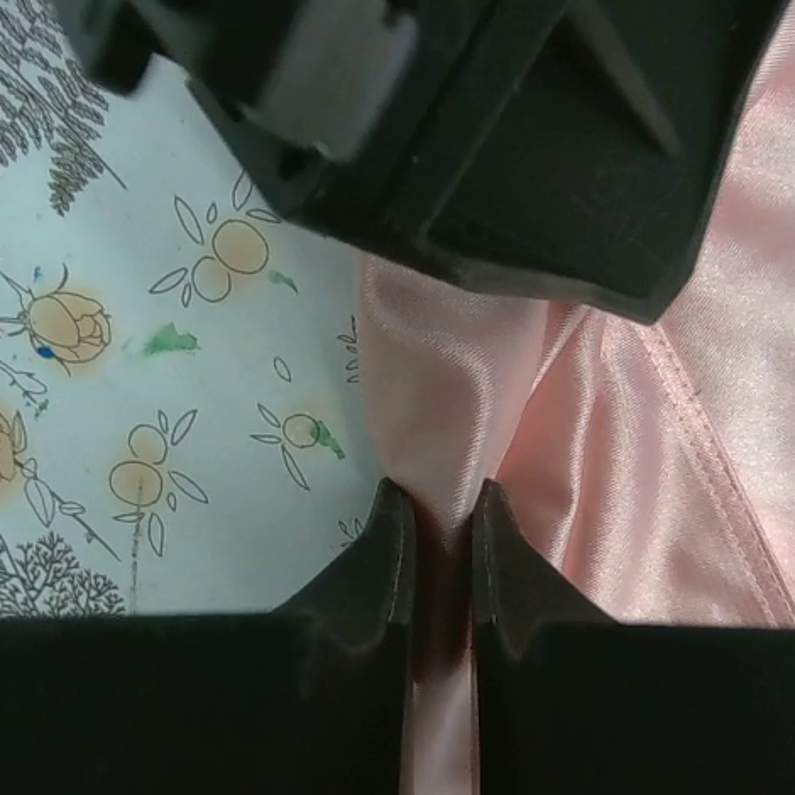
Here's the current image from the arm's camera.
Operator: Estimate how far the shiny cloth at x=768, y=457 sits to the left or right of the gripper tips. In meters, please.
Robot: Right by 0.073 m
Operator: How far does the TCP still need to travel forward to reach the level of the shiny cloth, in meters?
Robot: Approx. 0.009 m
